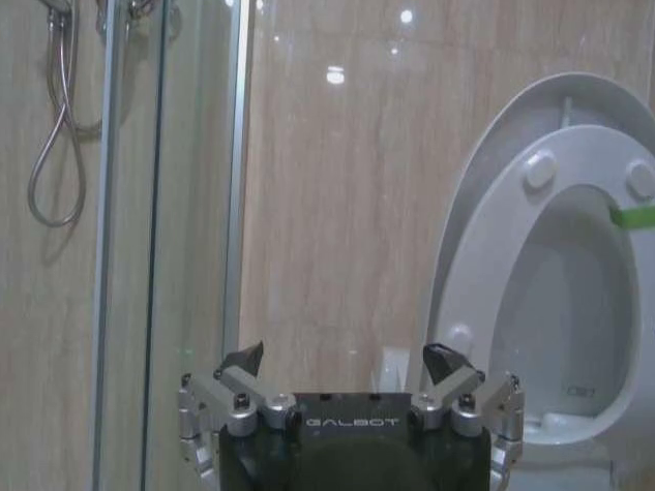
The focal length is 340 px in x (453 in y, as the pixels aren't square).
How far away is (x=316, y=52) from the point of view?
0.913 meters

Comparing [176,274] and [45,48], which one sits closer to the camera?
[176,274]

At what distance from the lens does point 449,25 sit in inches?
35.67

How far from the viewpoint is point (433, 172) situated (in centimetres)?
90.0

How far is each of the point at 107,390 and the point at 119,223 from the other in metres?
0.156

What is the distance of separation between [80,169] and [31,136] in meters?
0.149

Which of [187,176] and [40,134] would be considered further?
[40,134]

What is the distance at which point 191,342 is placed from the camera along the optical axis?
0.684m

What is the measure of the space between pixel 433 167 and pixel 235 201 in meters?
0.521

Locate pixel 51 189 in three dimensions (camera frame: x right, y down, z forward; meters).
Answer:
(-0.748, -0.113, 0.906)

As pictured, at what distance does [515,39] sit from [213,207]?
0.859 meters

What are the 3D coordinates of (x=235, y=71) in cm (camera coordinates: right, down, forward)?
(-23.5, -32.9, 84.7)

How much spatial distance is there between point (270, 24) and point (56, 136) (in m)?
0.616

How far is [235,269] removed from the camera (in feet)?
2.819

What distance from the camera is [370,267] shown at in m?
0.886

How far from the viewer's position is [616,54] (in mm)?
890

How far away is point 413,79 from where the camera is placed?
0.907 meters

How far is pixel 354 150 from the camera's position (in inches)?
35.54

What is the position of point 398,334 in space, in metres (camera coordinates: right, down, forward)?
(0.184, 0.175, 0.880)

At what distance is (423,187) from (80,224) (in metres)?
0.929
